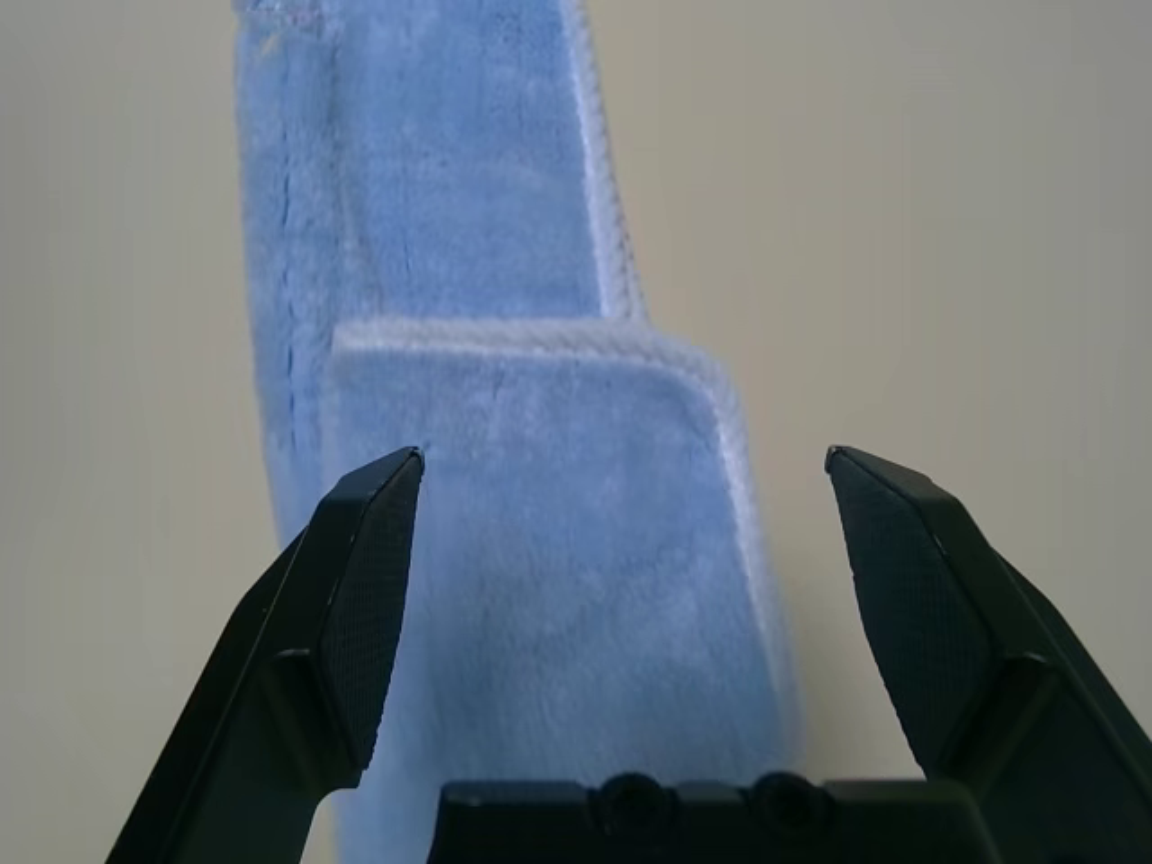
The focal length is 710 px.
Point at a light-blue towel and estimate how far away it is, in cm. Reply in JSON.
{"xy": [445, 297], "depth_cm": 20.9}
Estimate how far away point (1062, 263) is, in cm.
24.1
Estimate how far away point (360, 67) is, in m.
0.22
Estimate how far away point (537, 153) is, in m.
0.22
